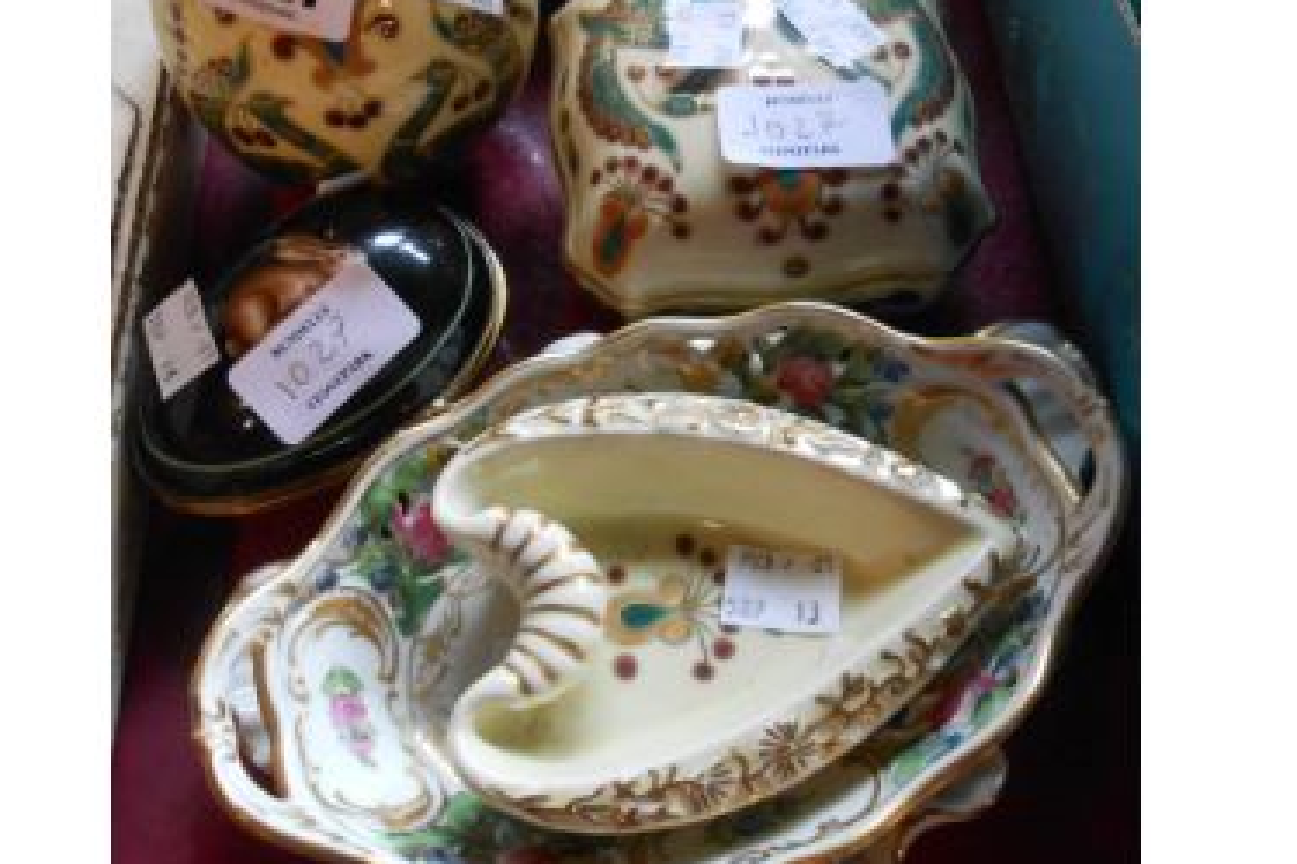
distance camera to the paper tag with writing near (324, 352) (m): 0.548
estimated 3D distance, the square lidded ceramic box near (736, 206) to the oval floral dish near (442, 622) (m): 0.117
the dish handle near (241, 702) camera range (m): 0.496
